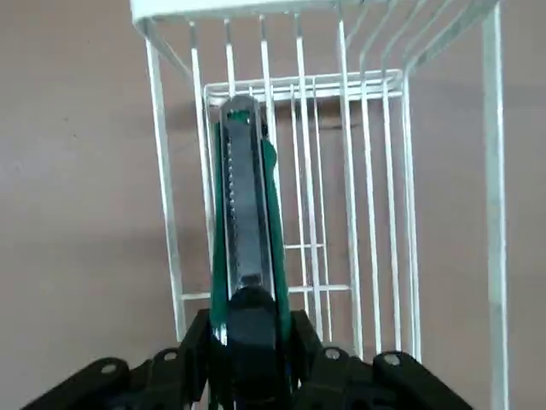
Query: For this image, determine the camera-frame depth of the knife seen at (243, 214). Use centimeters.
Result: Roughly 15.4 cm
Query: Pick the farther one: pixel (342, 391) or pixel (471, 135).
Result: Pixel (471, 135)
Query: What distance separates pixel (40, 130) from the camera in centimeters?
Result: Roughly 32.7 cm
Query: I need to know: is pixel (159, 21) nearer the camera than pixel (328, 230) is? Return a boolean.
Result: True
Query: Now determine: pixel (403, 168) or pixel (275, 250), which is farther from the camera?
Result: Pixel (403, 168)
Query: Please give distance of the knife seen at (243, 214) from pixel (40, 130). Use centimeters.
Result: Roughly 29.0 cm
